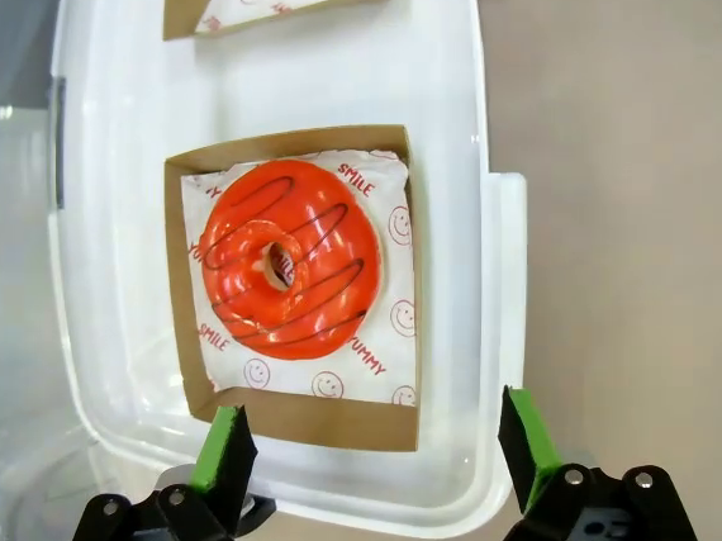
What is the distance between the camera and point (79, 166)? Tell me briefly.
The camera sees point (79, 166) at a depth of 28.0 cm.
Of point (146, 284) and point (498, 332), which sits deeper in the scene? Tell me briefly.
Given point (146, 284) and point (498, 332), the farther one from the lens is point (146, 284).
distance camera point (479, 286)
Tell me briefly.
Measured from the camera, point (479, 286) is 20.4 cm away.
